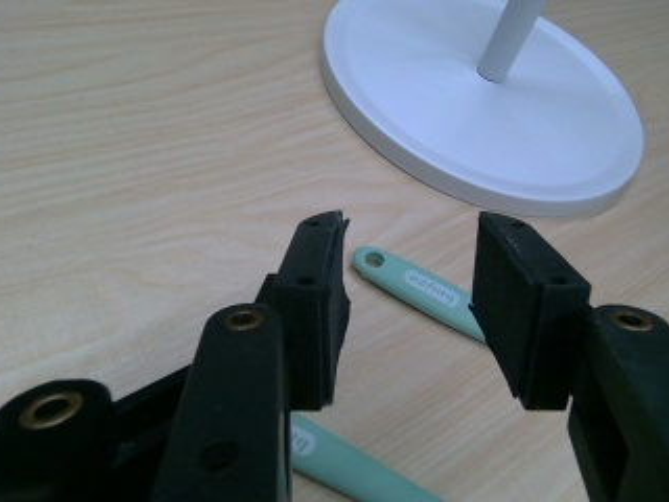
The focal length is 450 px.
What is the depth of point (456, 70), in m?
0.273
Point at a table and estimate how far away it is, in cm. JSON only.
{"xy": [95, 134], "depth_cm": 19.5}
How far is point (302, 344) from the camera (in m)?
0.080
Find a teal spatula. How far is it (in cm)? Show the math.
Location: (419, 291)
Opposite edges: (414, 308), (432, 272)
Apparent size = √((432 - 414)² + (308 - 272)²) = 40 px
Real size ≈ 1.7 cm
Distance from the camera = focal length · real size / apparent size = 450 · 1.7 / 40 = 19.1 cm
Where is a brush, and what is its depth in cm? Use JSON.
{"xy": [356, 467], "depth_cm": 14.0}
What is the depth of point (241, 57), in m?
0.248
